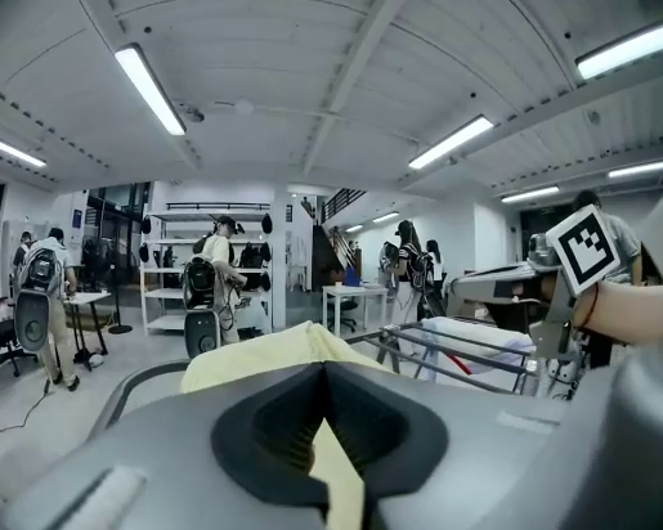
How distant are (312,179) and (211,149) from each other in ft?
5.866

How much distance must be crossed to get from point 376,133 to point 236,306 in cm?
276.5

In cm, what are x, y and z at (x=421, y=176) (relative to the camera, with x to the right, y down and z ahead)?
(165.7, -161.1, 321.9)

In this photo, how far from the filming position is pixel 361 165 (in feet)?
10.754

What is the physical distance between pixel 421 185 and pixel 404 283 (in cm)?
287.9

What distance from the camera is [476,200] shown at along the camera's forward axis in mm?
3531

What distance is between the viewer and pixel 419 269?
7.120 ft

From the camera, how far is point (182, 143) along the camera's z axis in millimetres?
2038

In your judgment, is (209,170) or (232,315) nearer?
(232,315)

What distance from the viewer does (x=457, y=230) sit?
3.899 m

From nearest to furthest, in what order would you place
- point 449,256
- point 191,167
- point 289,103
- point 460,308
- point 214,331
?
point 214,331, point 289,103, point 191,167, point 460,308, point 449,256

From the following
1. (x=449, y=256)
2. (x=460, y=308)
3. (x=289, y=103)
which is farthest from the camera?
(x=449, y=256)

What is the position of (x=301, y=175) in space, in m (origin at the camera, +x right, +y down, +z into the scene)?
(-0.528, -1.636, 3.321)

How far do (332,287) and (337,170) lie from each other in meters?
2.251

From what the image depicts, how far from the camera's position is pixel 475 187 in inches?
138.82

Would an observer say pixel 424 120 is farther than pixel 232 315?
Yes

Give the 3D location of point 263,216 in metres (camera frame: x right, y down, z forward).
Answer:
(-1.014, -0.726, 2.746)

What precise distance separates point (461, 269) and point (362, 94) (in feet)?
12.517

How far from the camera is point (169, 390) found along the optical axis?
1.200 meters

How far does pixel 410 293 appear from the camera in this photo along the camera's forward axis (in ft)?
7.373

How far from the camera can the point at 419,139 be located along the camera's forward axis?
90.51 inches

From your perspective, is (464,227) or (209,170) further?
(464,227)

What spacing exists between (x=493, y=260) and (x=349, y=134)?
404.5 cm
